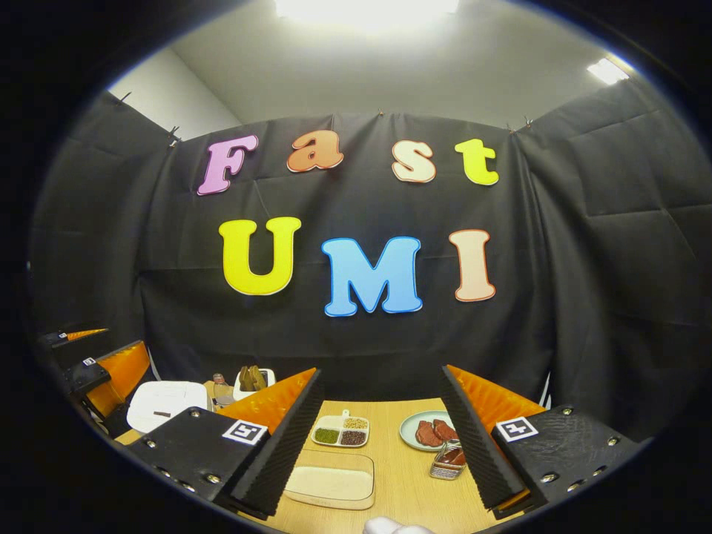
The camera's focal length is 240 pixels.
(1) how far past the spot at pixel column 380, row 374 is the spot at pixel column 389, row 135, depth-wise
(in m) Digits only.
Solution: 0.142
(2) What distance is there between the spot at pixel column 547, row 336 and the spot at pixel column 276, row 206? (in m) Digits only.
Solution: 1.224
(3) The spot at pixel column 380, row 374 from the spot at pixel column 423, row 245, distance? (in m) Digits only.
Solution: 0.577
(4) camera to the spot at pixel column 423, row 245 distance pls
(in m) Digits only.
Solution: 0.867
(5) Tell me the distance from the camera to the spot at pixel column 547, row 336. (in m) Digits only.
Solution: 0.686
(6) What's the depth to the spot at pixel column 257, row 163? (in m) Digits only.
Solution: 0.903
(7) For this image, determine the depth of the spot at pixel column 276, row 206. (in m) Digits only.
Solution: 0.871
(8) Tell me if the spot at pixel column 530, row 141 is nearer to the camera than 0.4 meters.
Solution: Nope
